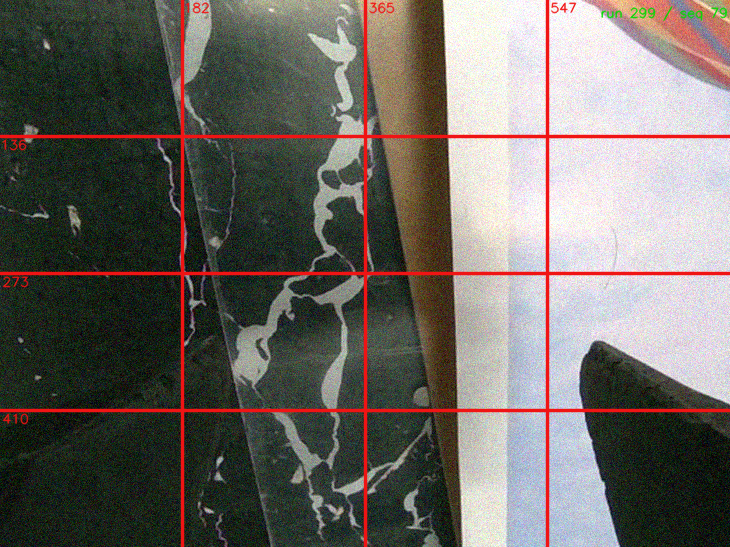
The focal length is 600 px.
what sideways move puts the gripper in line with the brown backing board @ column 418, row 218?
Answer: right by 0.4 cm
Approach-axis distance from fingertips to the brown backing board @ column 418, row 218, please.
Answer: 5.1 cm
